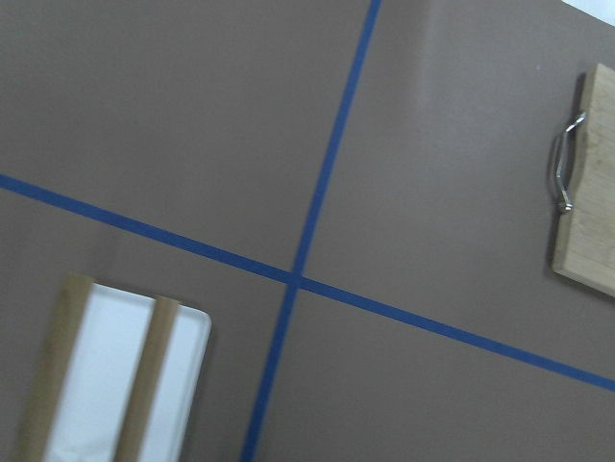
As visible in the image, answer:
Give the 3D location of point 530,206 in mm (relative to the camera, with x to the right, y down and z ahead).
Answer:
(217, -26, 436)

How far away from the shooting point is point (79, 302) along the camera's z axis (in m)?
0.347

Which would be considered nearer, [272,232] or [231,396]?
[231,396]

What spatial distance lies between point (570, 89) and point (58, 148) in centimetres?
50.4

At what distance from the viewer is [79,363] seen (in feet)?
1.110

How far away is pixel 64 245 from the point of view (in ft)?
1.161

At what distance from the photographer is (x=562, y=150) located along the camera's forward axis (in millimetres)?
456

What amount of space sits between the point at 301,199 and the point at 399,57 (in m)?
0.181

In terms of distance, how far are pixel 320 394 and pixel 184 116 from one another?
0.263 metres

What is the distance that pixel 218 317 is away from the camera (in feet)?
1.192

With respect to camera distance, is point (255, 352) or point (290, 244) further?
point (290, 244)

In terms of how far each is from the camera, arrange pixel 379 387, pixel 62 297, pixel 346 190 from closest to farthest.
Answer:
1. pixel 62 297
2. pixel 379 387
3. pixel 346 190

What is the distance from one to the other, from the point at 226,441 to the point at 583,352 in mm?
330

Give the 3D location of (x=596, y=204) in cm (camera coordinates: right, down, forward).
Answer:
(28.9, -2.9, 44.7)

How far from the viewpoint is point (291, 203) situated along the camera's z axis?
1.293ft

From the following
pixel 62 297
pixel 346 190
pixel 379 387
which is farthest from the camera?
pixel 346 190

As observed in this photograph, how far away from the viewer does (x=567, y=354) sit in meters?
0.411

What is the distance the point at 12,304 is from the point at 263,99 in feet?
0.868

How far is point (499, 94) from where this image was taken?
45.6 cm

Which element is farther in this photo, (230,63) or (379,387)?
(230,63)

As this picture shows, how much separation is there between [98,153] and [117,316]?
136mm

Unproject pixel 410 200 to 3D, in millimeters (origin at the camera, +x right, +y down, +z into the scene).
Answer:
(95, -31, 415)

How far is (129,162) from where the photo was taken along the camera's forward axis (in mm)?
376
